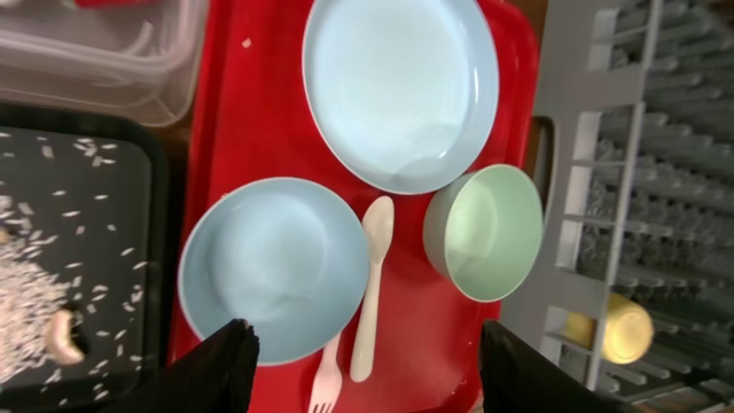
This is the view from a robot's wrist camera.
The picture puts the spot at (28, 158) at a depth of 8.0 inches.
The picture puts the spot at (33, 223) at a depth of 8.2 inches.
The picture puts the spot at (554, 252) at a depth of 14.2 inches.
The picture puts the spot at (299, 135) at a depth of 10.9 inches.
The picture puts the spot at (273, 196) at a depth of 10.5 inches.
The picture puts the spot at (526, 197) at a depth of 13.5 inches.
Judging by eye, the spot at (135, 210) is 9.1 inches from the camera.
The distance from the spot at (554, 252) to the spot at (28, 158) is 16.1 inches.
